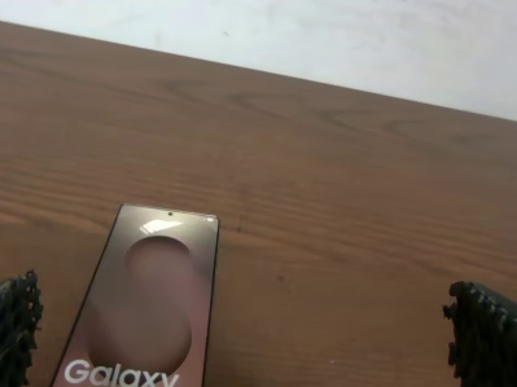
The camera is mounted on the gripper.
<question>Is the phone located at (x=139, y=298) left or right of the gripper, and by how much?
A) right by 72 millimetres
B) left by 72 millimetres</question>
<answer>B</answer>
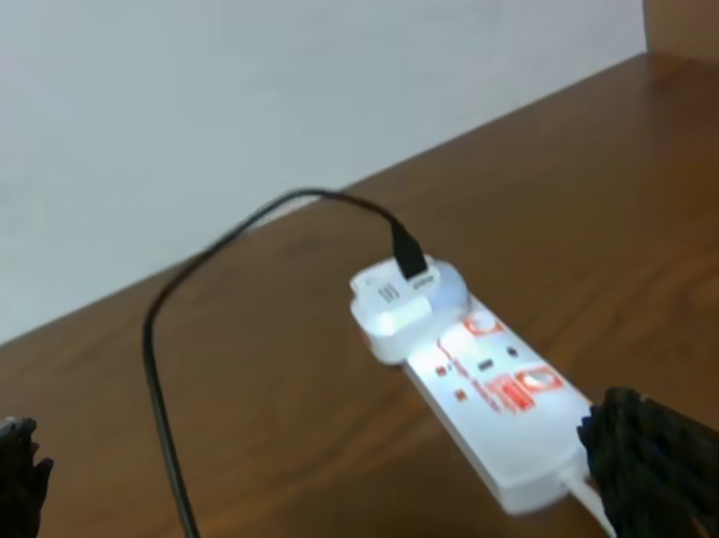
<question>Is the white adapter located at (x=406, y=306) left or right of the gripper, and by how much?
A) right by 65 millimetres
B) left by 65 millimetres</question>
<answer>A</answer>
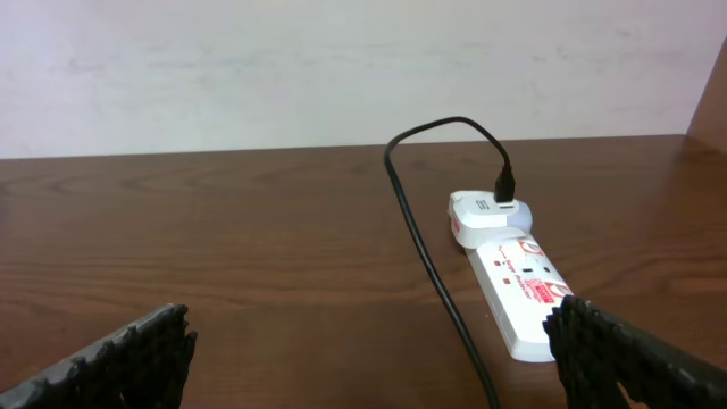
<question>Is the socket located at (x=517, y=289) left or right of the gripper, and by how much?
A) left by 126 millimetres
B) right by 126 millimetres</question>
<answer>B</answer>
